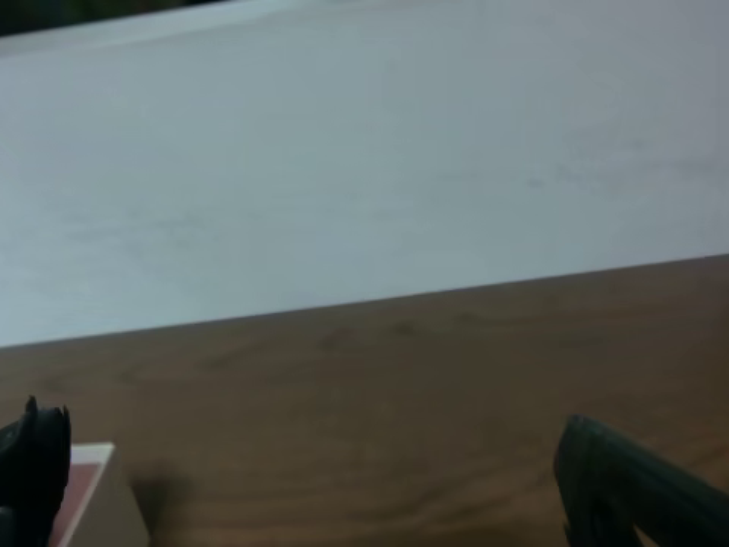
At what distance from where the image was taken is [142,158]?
0.55 metres

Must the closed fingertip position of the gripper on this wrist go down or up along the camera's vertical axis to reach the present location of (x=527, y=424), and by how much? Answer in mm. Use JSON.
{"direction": "down", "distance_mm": 93}

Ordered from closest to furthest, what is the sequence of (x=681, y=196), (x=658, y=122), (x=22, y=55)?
(x=22, y=55)
(x=658, y=122)
(x=681, y=196)

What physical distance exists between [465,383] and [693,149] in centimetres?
40.3

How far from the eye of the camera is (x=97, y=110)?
0.52 m

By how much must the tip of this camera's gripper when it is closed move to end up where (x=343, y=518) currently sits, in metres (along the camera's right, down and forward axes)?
(-0.005, 0.144, 0.264)

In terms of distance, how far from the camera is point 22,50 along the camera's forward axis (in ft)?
1.62

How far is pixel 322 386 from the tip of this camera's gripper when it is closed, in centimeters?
41.4

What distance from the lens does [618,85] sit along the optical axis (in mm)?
576

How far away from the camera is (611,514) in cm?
8.7

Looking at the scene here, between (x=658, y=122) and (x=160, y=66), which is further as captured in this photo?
(x=658, y=122)

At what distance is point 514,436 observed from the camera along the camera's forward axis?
420 millimetres

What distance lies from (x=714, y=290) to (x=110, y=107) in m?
0.72

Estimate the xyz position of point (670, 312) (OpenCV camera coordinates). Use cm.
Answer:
(33.0, 4.2, 57.1)

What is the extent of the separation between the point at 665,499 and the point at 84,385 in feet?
1.95

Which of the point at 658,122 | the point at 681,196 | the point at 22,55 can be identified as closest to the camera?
the point at 22,55

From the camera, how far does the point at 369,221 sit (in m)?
0.61

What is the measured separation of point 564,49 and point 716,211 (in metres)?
0.29

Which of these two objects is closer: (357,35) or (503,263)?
(357,35)

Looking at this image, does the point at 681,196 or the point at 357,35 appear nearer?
the point at 357,35

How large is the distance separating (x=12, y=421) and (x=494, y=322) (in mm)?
537

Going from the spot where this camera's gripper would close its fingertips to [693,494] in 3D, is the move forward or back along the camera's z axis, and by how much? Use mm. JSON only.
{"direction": "back", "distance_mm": 24}

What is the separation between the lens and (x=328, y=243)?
0.62 meters

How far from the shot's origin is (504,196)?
61.5 centimetres

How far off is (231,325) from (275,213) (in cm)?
16.0

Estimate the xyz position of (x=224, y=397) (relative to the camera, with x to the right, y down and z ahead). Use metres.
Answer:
(-0.145, 0.127, 0.495)

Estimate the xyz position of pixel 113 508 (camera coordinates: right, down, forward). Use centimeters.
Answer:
(-16.0, 15.0, 29.7)
